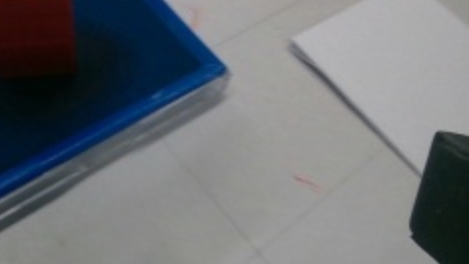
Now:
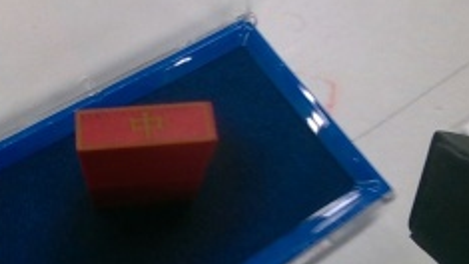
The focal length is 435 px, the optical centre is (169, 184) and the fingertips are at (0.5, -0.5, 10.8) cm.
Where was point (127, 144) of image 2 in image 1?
out of view
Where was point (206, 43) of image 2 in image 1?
out of view
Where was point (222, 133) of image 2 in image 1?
[101, 31]
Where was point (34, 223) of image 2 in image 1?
out of view
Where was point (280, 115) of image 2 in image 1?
[147, 21]
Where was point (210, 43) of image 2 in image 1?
out of view
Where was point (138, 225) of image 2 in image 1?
[33, 90]
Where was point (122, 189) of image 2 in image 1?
[15, 52]
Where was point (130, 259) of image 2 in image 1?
[26, 112]
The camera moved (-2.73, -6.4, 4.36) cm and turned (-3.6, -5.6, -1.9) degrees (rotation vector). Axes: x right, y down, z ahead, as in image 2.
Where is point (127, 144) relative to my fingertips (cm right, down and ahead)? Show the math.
Match in image 1: out of view, so can't triangulate
Depth by eye ≈ 10.1 cm
Right of the camera = (x - centre x) · depth / focal length = (127 - 169) · 10.1 / 435 = -1.0 cm
Down from the camera = (y - centre y) · depth / focal length = (144 - 184) · 10.1 / 435 = -0.9 cm
Offset = (right, down, depth) - fingertips = (-1.0, -0.9, 10.1) - (0.5, -0.5, 10.8) = (-1.5, -0.4, -0.7) cm
Would the fingertips close on that exact spot? yes
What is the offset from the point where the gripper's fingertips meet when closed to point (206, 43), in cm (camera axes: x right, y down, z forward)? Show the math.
Match in image 1: out of view, so can't triangulate
Depth by eye ≈ 15.8 cm
Right of the camera = (x - centre x) · depth / focal length = (206 - 169) · 15.8 / 435 = 1.3 cm
Down from the camera = (y - centre y) · depth / focal length = (43 - 184) · 15.8 / 435 = -5.1 cm
Offset = (right, down, depth) - fingertips = (1.3, -5.1, 15.8) - (0.5, -0.5, 10.8) = (0.8, -4.6, 5.0) cm
Would the fingertips close on that exact spot? no
